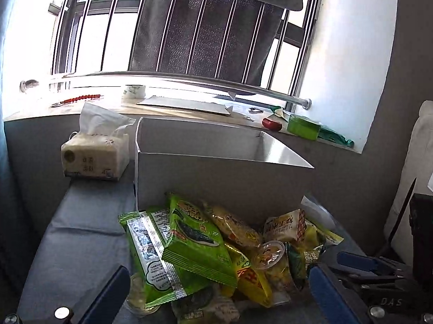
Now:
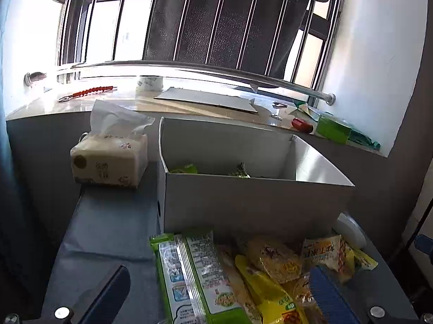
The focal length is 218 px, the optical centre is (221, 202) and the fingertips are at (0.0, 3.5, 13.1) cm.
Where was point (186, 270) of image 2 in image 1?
[153, 235]
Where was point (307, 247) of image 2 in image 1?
[269, 223]
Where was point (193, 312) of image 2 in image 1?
[162, 266]
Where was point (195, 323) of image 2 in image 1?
[165, 275]
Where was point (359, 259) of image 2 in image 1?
[323, 234]
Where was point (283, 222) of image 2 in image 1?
[246, 200]
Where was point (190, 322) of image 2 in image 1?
[161, 274]
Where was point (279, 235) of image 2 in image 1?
[245, 214]
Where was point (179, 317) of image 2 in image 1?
[150, 271]
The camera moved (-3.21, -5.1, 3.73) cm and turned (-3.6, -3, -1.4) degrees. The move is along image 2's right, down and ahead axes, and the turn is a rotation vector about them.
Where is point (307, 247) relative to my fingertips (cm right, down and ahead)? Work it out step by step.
Same point in image 1: (269, 223)
Lens distortion: too large to triangulate
Estimated depth ≈ 28.7 cm
Right of the camera ≈ 12.2 cm
Down from the camera ≈ 6.4 cm
From the fingertips = (right, down, depth) - fingertips = (12.2, 6.4, 28.7) - (0.0, 3.5, 13.1) = (12.2, 2.9, 15.6) cm
Between the fingers? no
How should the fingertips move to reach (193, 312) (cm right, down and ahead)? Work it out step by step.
Same point in image 1: (162, 266)
Lens distortion: too large to triangulate
Estimated depth ≈ 17.4 cm
Right of the camera ≈ -2.5 cm
Down from the camera ≈ 9.7 cm
From the fingertips = (right, down, depth) - fingertips = (-2.5, 9.7, 17.4) - (0.0, 3.5, 13.1) = (-2.5, 6.2, 4.3) cm
Between the fingers? no
